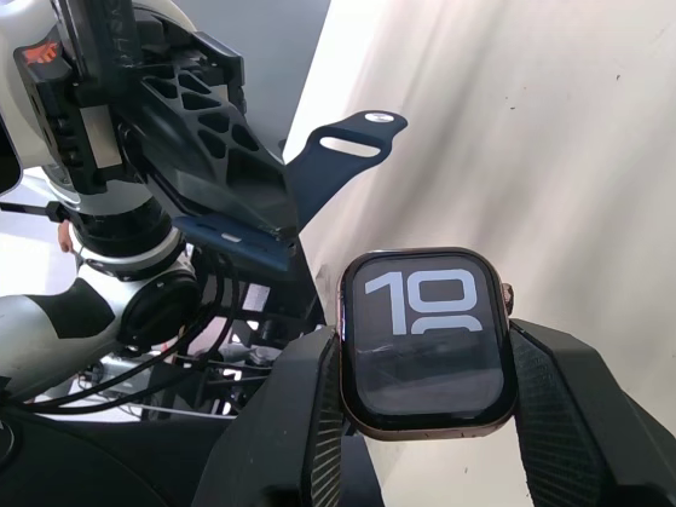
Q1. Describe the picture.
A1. A black gripper holds a smartwatch with a dark screen above a pale surface, with a white and black robot arm and its cables at the left.

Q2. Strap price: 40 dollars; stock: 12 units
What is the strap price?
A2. The strap price is 40 dollars.

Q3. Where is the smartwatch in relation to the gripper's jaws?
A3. The smartwatch is between the gripper's two black jaws.

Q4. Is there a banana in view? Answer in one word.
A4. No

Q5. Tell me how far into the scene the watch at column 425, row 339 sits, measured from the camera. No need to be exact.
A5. Roughly 4in.

